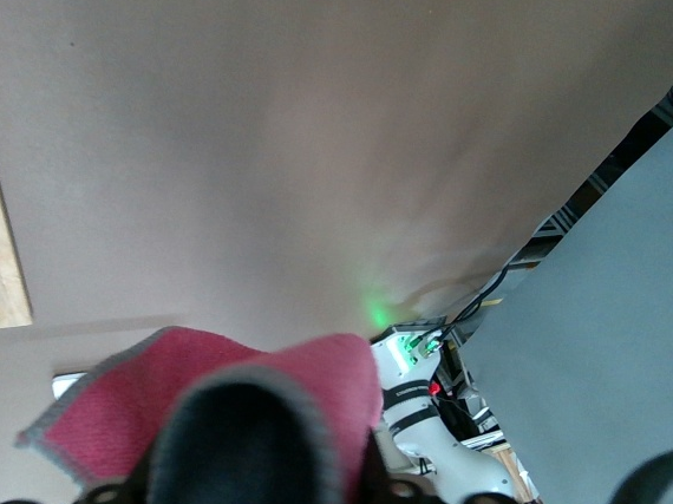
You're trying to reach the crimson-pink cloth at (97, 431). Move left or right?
The answer is left.
